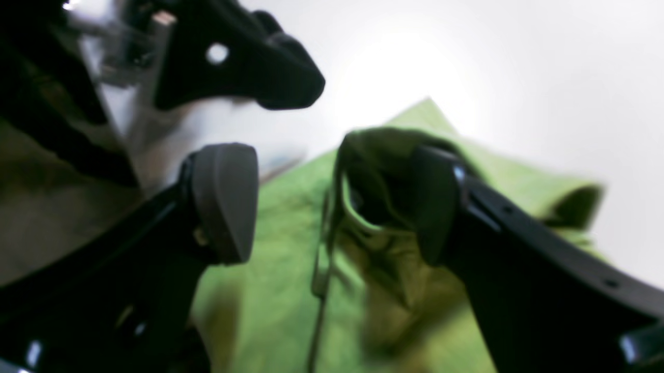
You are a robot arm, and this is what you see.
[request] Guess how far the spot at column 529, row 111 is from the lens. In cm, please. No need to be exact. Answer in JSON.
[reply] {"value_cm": 19}
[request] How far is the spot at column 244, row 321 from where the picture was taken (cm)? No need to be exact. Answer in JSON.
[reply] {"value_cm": 16}
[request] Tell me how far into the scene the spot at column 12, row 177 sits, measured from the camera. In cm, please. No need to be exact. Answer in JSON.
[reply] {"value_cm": 88}
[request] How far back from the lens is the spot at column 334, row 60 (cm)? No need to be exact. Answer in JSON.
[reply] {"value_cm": 21}
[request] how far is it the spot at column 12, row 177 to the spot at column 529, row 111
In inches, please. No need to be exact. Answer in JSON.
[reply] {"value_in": 52}
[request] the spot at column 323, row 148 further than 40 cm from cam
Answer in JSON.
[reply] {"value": false}
